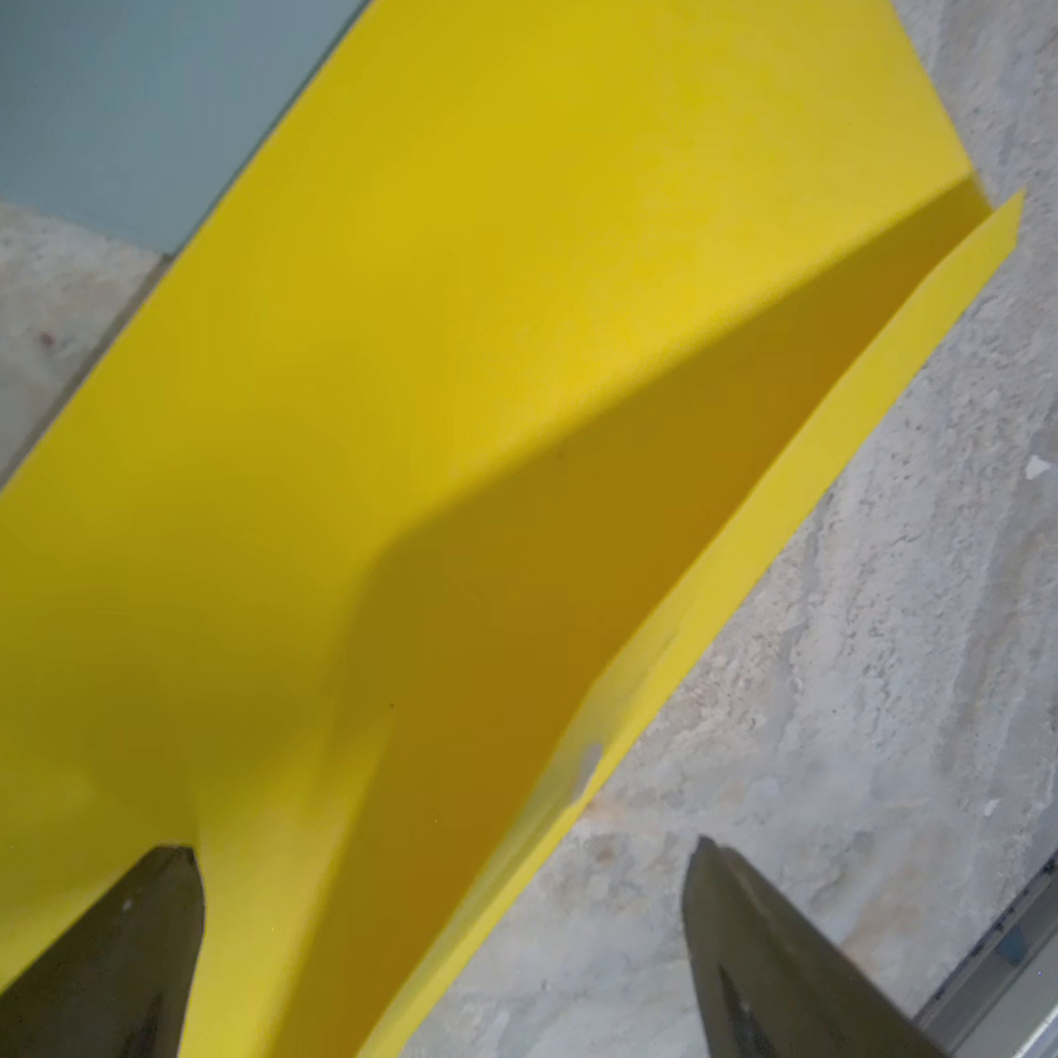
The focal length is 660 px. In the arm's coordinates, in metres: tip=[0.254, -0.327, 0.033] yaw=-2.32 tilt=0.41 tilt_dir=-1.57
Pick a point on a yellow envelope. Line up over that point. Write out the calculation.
Yellow envelope: pixel (602, 241)
Spot straight below the gripper: (427, 824)
Error right in the image ~ 0.029 m
Error up in the image ~ 0.084 m
Image right, in the arm's axes = (cos(yaw), sin(yaw)) = (cos(-2.32), sin(-2.32)) = (-0.681, -0.732)
Image up, in the arm's axes = (-sin(yaw), cos(yaw)) = (0.732, -0.681)
Move = error right * image right + error up * image up = 0.029 * (-0.681, -0.732) + 0.084 * (0.732, -0.681) = (0.042, -0.078) m
Target = tip + move = (0.254, -0.327) + (0.042, -0.078) = (0.296, -0.405) m
Length of the move = sqrt(0.042**2 + (-0.078)**2) = 0.089 m
Lined up already (within 0.02 m)? 0.089 >= 0.02, so no
